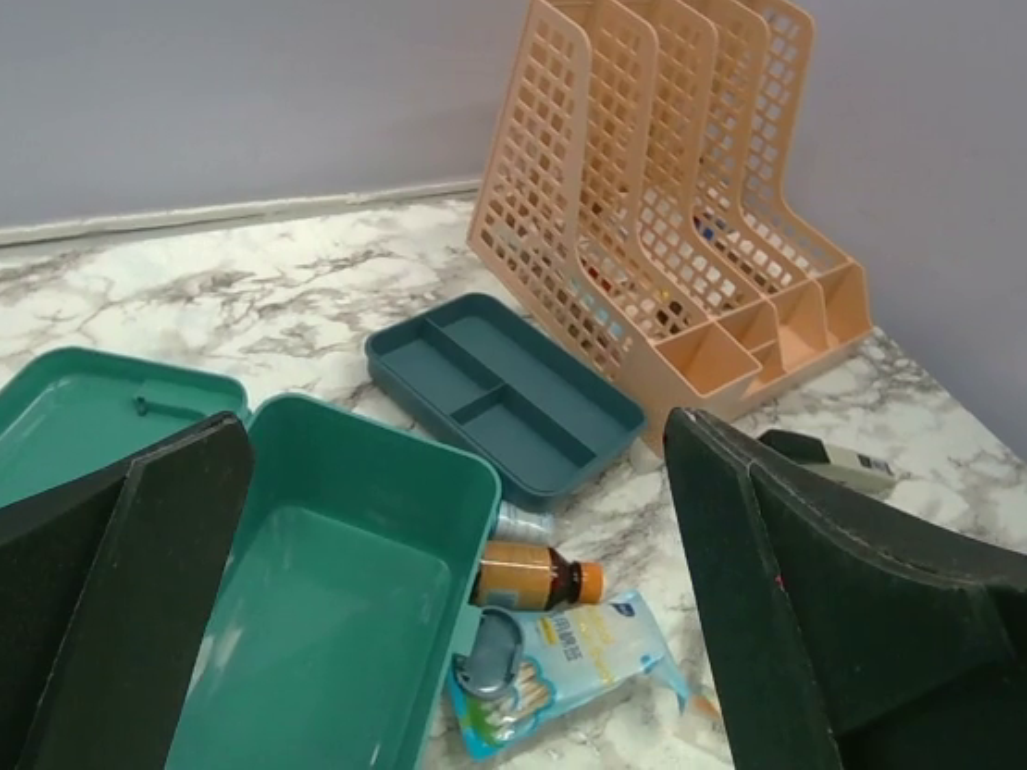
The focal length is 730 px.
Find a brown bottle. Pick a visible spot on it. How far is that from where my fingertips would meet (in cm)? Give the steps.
Where the fingertips would meet: pixel (456, 426), depth ≈ 14.9 cm
Brown bottle: pixel (524, 576), depth ≈ 49.2 cm
Ahead = object depth − fingertip depth = 49.2 − 14.9 = 34.3 cm
Right of the fingertips ≈ 3.0 cm
Down from the fingertips ≈ 14.5 cm
Straight-line distance = √(ahead² + right² + down²) = √(34.3² + 3.0² + 14.5²) = 37.4 cm
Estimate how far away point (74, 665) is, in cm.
8.6
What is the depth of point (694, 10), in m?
0.677
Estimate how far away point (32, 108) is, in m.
0.602
